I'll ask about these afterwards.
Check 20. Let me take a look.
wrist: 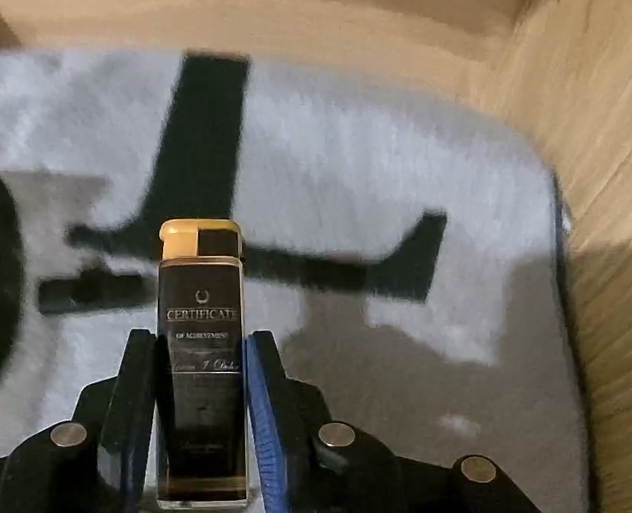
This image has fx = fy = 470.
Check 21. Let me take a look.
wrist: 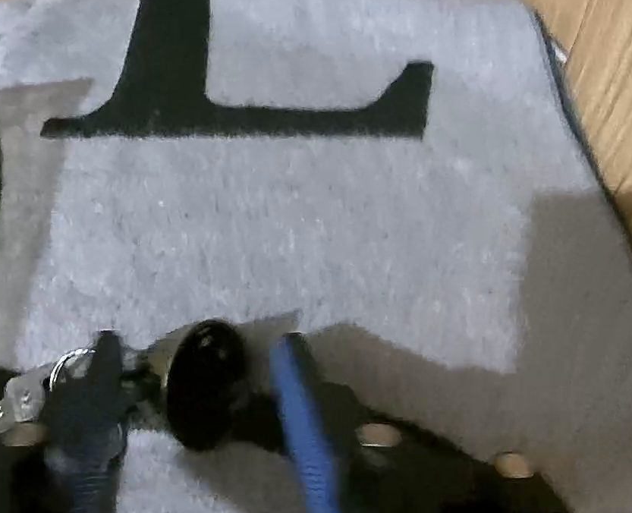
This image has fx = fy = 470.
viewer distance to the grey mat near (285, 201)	16.0 cm
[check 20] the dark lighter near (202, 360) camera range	11.3 cm
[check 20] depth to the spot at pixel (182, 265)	11.8 cm
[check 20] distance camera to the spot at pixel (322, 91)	25.3 cm
